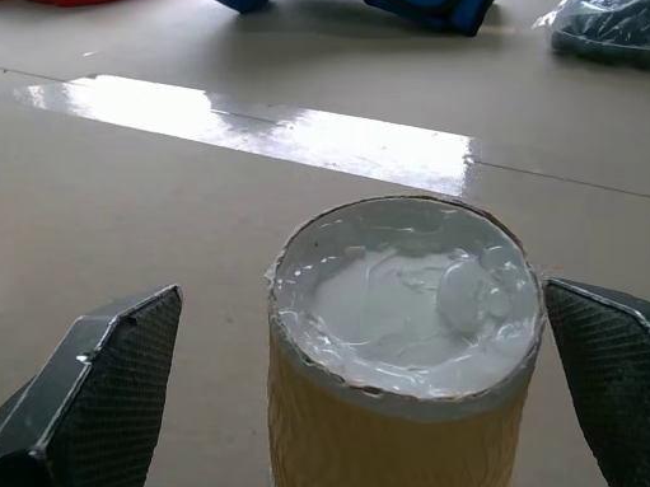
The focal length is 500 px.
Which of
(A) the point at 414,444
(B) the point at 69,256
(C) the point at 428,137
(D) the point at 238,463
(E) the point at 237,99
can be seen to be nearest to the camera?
(A) the point at 414,444

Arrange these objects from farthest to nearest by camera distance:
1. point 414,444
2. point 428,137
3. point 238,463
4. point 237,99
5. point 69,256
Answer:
point 237,99 > point 428,137 > point 69,256 > point 238,463 > point 414,444

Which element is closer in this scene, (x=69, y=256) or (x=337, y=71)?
(x=69, y=256)

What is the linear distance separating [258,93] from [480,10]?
188 mm

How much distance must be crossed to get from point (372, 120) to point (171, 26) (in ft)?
0.918

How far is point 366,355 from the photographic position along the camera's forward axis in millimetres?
79

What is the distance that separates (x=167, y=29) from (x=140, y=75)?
0.107 metres

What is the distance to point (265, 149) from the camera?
279 millimetres

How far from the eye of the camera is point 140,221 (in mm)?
238

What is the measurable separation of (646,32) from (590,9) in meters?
0.039

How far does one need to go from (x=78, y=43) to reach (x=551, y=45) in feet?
1.317

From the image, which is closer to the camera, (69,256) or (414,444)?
(414,444)

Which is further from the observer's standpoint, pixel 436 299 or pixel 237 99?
pixel 237 99

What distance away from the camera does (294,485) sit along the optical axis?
96 millimetres

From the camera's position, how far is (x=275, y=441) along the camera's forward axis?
97 millimetres

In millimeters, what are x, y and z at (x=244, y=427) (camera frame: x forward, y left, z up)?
(150, 24, -56)

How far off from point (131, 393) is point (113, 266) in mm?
153

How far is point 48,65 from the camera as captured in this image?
1.355ft

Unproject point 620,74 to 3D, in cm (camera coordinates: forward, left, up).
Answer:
(31.6, -18.6, 10.6)

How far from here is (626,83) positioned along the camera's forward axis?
0.306 metres

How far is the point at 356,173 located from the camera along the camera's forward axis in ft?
0.833

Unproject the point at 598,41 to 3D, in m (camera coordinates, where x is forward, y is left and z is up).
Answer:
(0.345, -0.188, 0.139)

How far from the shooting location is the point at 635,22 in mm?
333
